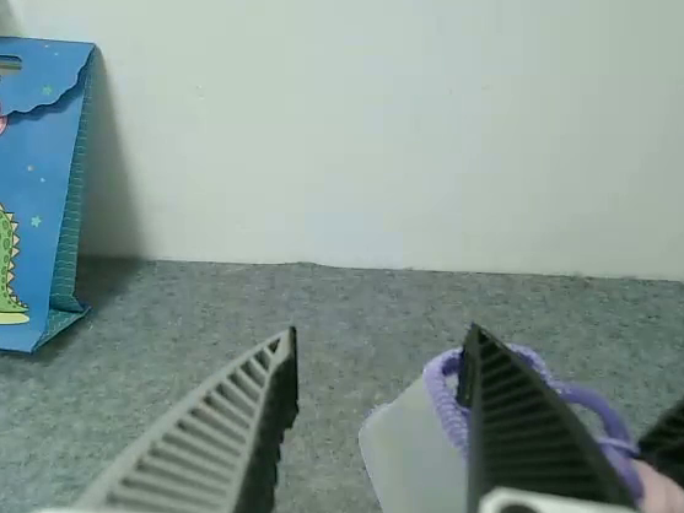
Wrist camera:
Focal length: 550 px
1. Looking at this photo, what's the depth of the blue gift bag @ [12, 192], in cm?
44.7
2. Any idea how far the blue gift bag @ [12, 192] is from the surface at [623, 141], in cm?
50.7
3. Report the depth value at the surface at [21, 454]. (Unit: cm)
37.0
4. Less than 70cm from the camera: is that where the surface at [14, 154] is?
yes
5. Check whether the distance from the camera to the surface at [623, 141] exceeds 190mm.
yes
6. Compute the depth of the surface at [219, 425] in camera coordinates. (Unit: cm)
9.7
